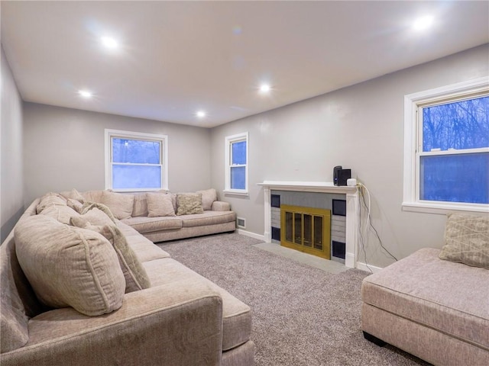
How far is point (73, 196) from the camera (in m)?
3.89
